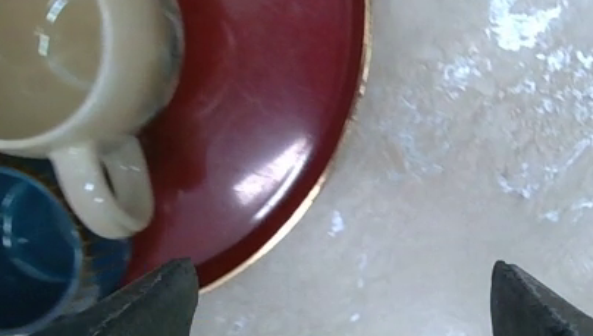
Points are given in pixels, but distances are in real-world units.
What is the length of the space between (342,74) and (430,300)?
0.126 meters

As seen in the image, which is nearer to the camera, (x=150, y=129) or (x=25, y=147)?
(x=25, y=147)

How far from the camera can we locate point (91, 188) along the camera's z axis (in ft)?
0.849

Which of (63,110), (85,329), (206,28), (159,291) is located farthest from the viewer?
(206,28)

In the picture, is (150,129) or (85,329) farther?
(150,129)

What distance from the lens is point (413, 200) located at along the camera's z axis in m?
0.318

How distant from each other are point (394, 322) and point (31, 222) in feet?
0.625

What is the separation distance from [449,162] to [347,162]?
0.052 metres

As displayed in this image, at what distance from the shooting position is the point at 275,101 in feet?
1.034

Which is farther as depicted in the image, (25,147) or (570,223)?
(570,223)

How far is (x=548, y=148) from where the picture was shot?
303 mm

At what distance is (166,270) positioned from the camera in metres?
0.137

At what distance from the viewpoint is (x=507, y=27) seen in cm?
29.8

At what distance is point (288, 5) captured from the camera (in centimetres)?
30.7

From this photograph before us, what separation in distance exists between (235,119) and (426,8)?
0.109 meters

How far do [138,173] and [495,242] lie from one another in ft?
0.578

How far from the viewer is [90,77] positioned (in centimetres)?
32.4

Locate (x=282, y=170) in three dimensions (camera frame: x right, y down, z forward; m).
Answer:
(-0.006, 0.002, 0.319)

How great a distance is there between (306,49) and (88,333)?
0.226 meters

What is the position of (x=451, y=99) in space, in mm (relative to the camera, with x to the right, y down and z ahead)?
(77, -34, 307)

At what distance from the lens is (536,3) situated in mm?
294

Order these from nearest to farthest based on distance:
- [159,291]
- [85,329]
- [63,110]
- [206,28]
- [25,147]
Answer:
[85,329]
[159,291]
[25,147]
[63,110]
[206,28]

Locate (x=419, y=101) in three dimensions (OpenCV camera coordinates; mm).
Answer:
(62, -33, 310)
